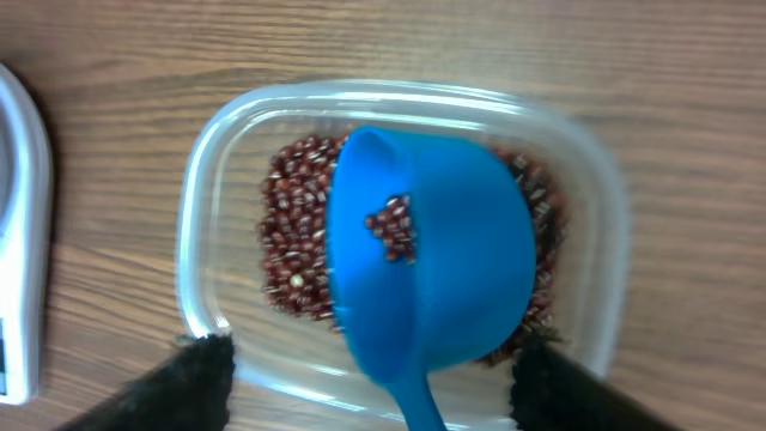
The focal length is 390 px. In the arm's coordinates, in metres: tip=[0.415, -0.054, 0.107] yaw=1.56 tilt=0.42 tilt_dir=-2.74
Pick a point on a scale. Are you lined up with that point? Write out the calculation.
Scale: pixel (25, 150)
Spot straight below the gripper: (418, 270)
Offset right in the image ≈ -0.230 m
Offset up in the image ≈ 0.065 m
Image right, in the arm's axes = (cos(yaw), sin(yaw)) = (cos(1.56), sin(1.56)) = (0.011, 1.000)
Image up, in the arm's axes = (-sin(yaw), cos(yaw)) = (-1.000, 0.011)
Move = offset right × image right + offset up × image up = -0.230 × (0.011, 1.000) + 0.065 × (-1.000, 0.011) = (-0.068, -0.229) m
Goal = tip + move = (0.415, -0.054) + (-0.068, -0.229) = (0.347, -0.283) m
Length of the move = √((-0.068)² + (-0.229)²) = 0.239 m
Lined up (within 0.02 m)? 0.239 ≥ 0.02, so no
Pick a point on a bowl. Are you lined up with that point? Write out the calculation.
Bowl: pixel (293, 357)
Spot straight below the gripper: (418, 270)
Offset right in the image ≈ -0.071 m
Offset up in the image ≈ -0.054 m
Image right, in the arm's axes = (cos(yaw), sin(yaw)) = (cos(1.56), sin(1.56)) = (0.011, 1.000)
Image up, in the arm's axes = (-sin(yaw), cos(yaw)) = (-1.000, 0.011)
Move = offset right × image right + offset up × image up = -0.071 × (0.011, 1.000) + (-0.054) × (-1.000, 0.011) = (0.053, -0.072) m
Goal = tip + move = (0.415, -0.054) + (0.053, -0.072) = (0.468, -0.126) m
Length of the move = √(0.053² + (-0.072)²) = 0.089 m
Lined up (within 0.02 m)? 0.089 ≥ 0.02, so no
